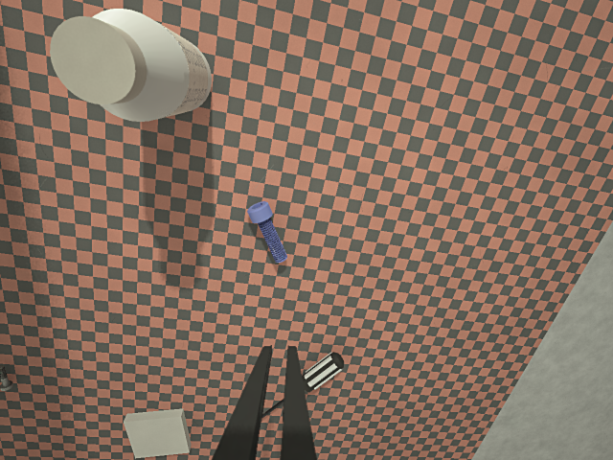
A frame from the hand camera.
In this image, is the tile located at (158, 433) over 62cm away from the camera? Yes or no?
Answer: no
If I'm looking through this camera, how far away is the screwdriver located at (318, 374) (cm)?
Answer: Its depth is about 33.6cm.
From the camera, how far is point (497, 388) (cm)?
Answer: Around 39.6cm.
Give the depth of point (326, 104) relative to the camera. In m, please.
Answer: I'd estimate 0.251m.
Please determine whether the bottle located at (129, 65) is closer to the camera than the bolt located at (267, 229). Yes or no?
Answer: yes
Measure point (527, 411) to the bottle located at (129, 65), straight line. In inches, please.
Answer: It's about 79.1in.
